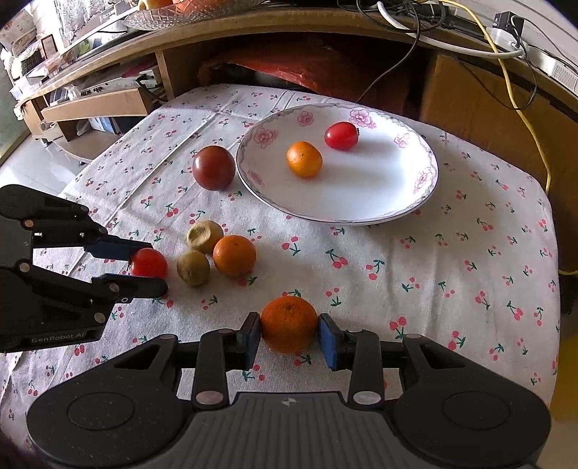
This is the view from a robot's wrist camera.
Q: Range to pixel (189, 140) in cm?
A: 30.3 centimetres or so.
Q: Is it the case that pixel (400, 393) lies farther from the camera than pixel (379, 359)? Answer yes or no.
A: yes
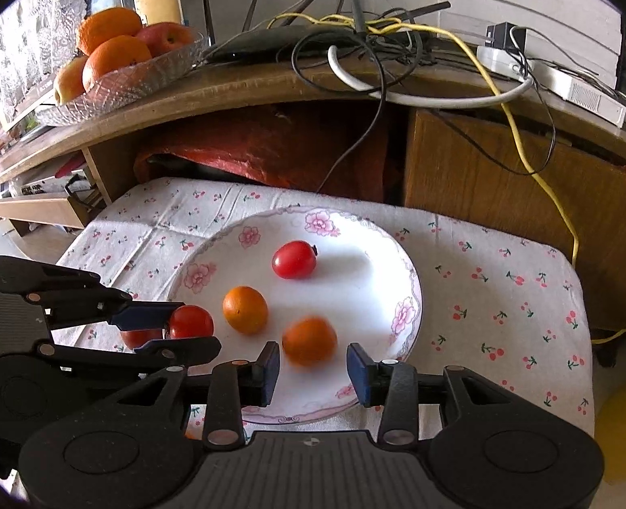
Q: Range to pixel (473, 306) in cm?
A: 21.1 centimetres or so.
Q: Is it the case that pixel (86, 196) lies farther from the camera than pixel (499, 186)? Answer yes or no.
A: yes
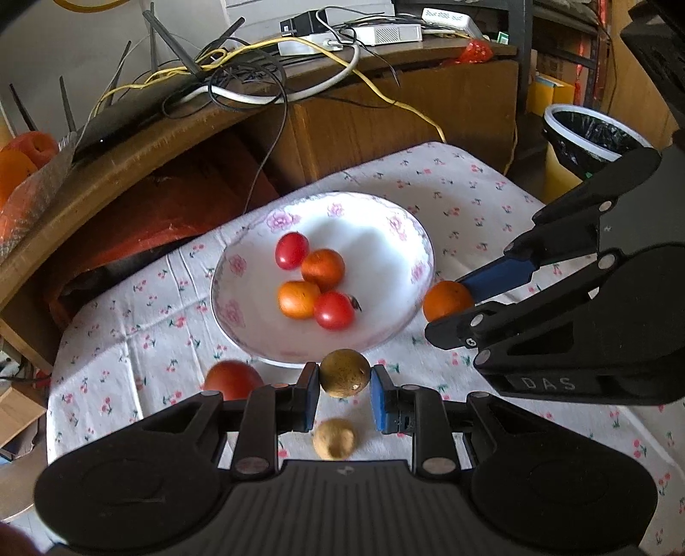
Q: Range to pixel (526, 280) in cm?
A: 14.8 centimetres or so.
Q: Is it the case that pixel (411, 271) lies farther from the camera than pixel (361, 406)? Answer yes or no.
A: yes
